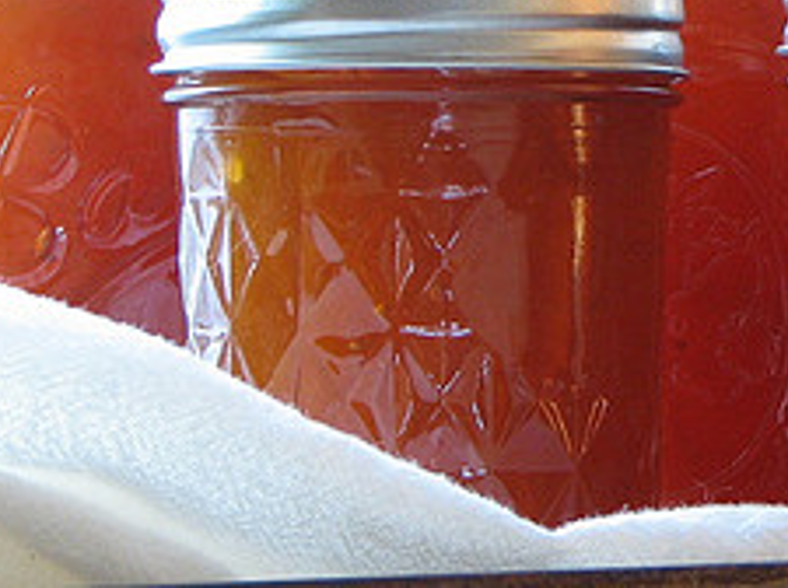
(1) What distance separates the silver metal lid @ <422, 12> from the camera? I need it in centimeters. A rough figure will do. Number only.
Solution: 59
